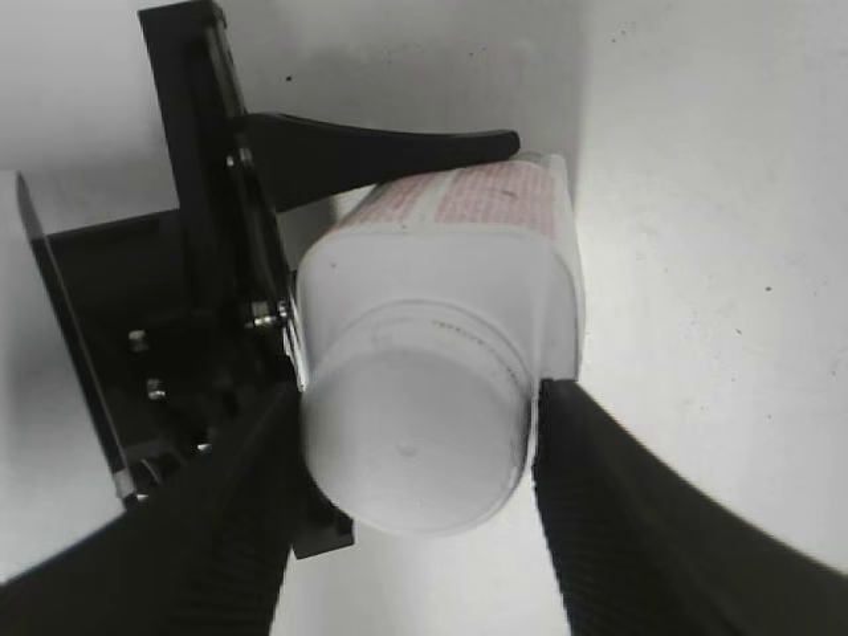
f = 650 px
1. How far off are the gripper fingertips from the cap at (412, 451)?
Options: 2 cm | 4 cm
2 cm
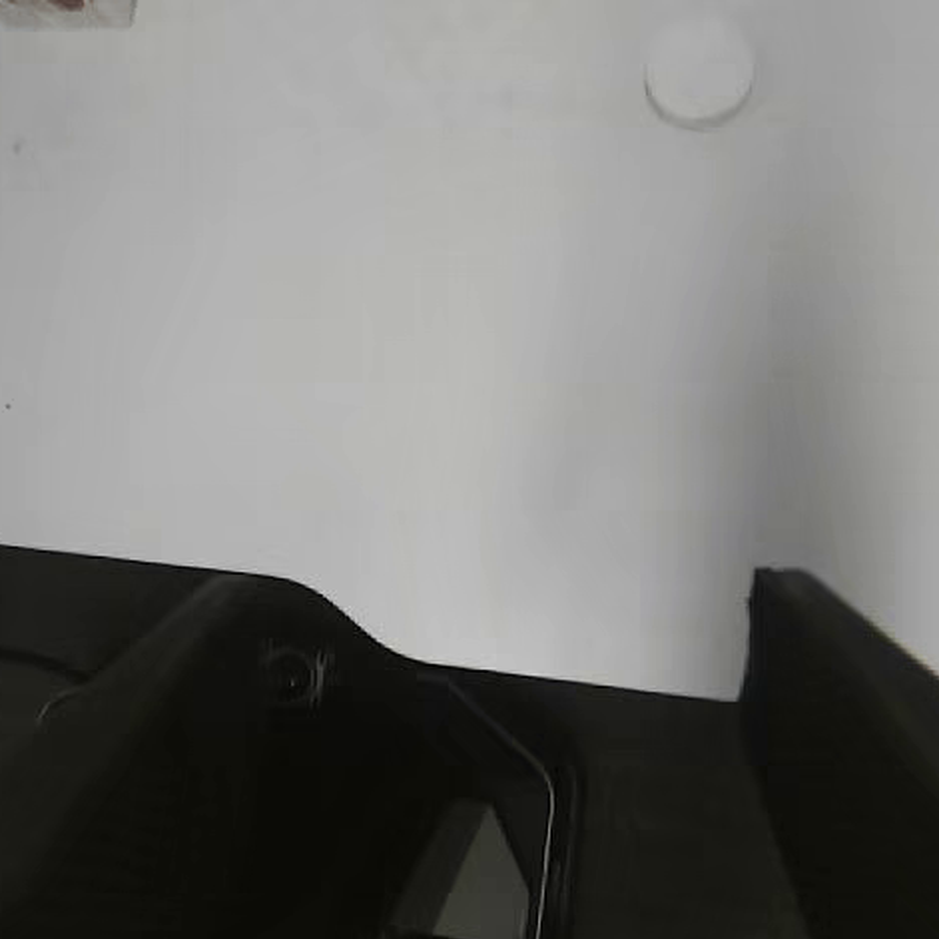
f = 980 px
2. How far off are the gripper fingertips from the cap at (700, 72)?
Options: 15 cm | 30 cm
30 cm
